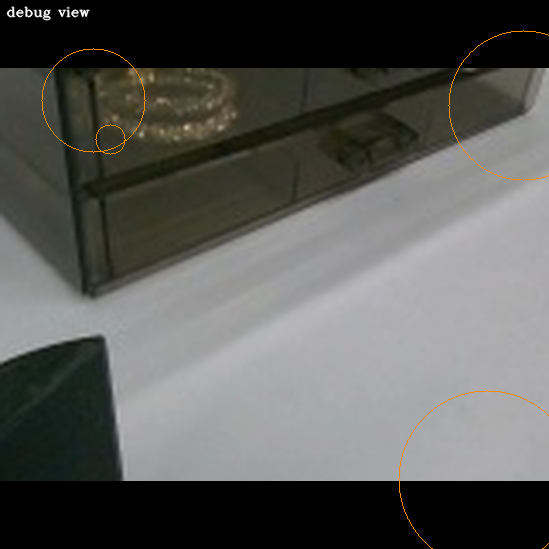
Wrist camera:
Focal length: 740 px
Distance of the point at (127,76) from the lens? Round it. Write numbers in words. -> Twenty centimetres
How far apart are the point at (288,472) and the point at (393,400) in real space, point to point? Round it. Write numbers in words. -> Four centimetres
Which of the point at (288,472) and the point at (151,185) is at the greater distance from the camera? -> The point at (151,185)
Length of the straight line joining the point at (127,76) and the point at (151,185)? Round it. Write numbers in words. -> Four centimetres
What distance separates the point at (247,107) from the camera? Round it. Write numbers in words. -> Twenty-three centimetres
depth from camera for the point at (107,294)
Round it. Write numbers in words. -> Twenty-four centimetres
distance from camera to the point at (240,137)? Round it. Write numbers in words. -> Twenty-four centimetres
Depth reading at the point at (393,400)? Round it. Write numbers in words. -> Twenty-one centimetres
